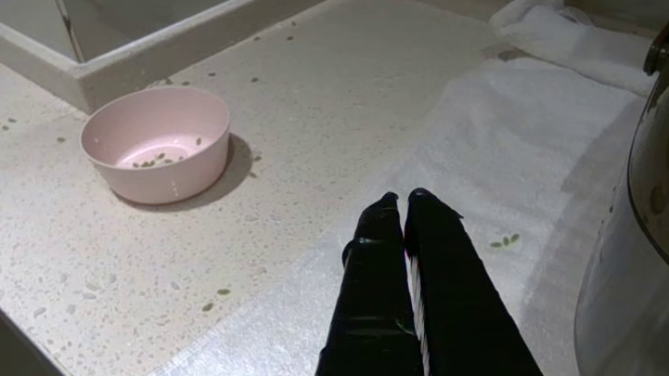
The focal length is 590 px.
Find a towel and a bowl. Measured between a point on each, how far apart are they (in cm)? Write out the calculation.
Towel: at (519, 156), depth ~ 50.2 cm
Bowl: at (156, 133), depth ~ 53.2 cm
Gap across the image ~ 31.9 cm
Depth gap = 53.2 - 50.2 = 3.0 cm
Straight-line distance = sqrt(gap across the image**2 + depth gap**2) = sqrt(31.9**2 + 3.0**2) = 32.0 cm
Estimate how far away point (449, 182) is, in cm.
48.2
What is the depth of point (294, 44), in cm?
67.4
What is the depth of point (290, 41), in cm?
68.1
